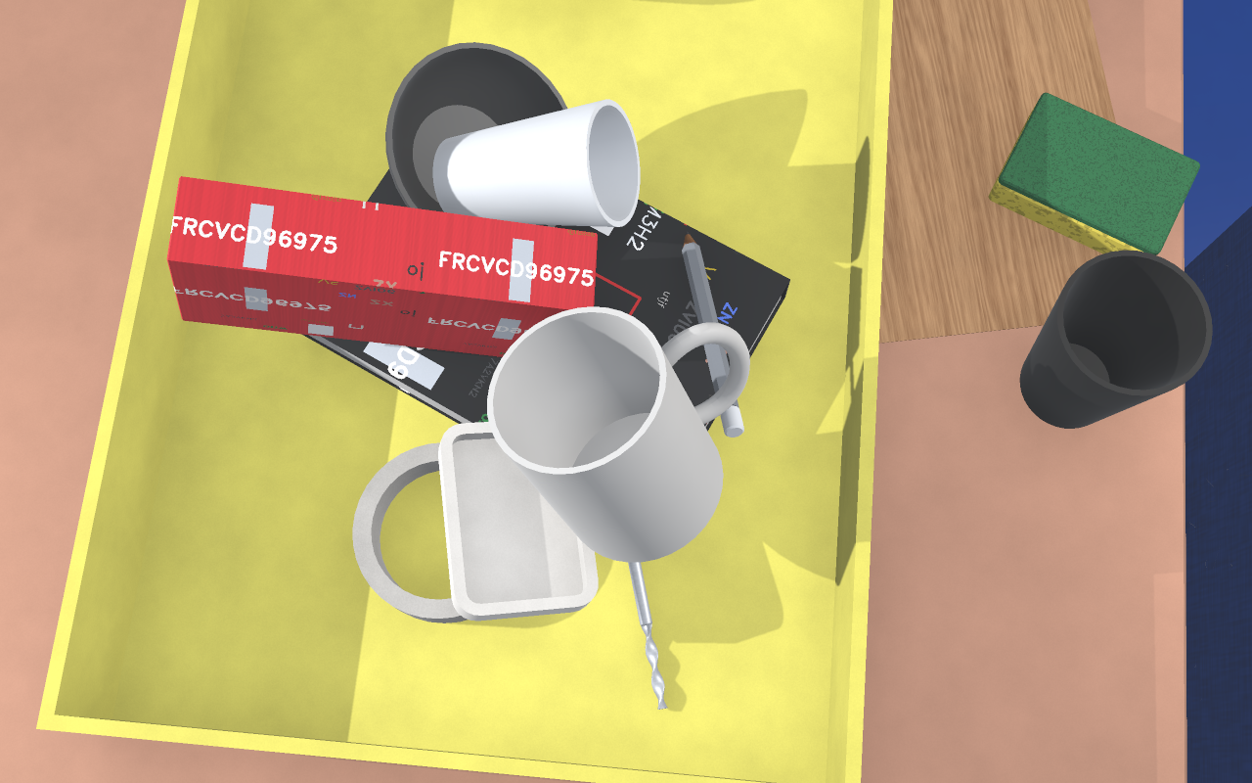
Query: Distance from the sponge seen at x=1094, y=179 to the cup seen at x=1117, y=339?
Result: Around 97 mm
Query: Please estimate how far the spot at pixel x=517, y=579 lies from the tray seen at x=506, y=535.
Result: Around 24 mm
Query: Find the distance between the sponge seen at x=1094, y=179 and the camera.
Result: Around 755 mm
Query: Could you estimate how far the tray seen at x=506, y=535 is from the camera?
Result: Around 685 mm
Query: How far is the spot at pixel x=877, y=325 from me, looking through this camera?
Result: Around 687 mm
